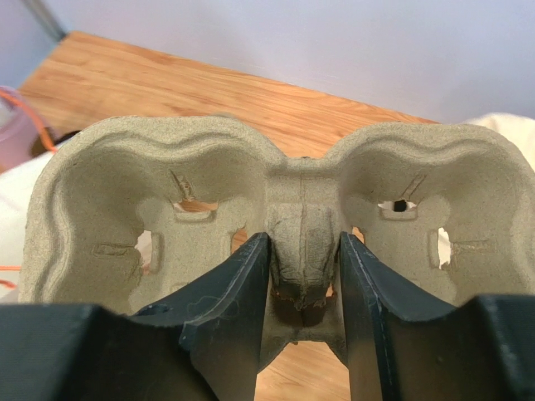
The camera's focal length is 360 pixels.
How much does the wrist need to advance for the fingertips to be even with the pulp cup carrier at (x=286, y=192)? 0.8 cm
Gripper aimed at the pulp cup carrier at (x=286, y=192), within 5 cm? Yes
